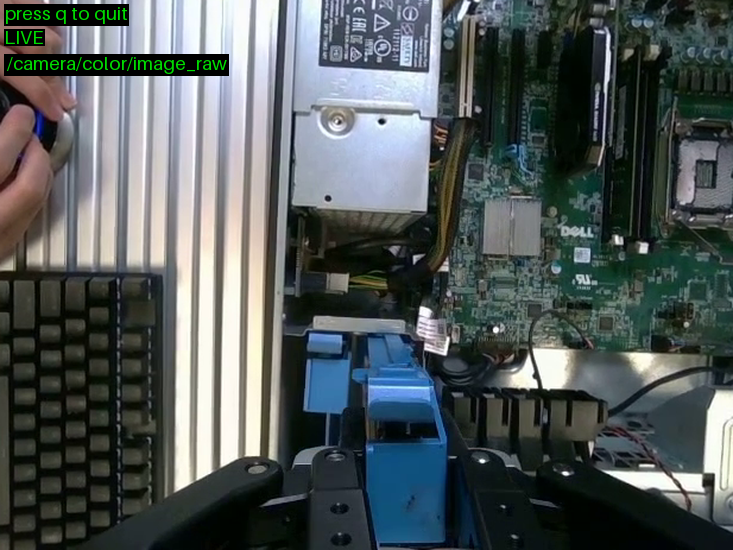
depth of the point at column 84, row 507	34.6 centimeters.
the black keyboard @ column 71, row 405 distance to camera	34.5 centimeters.
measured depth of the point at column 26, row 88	33.1 centimeters.
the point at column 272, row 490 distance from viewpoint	9.7 centimeters.
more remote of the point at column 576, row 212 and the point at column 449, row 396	The point at column 576, row 212.
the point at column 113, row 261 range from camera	37.9 centimeters.
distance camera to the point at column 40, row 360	34.4 centimeters.
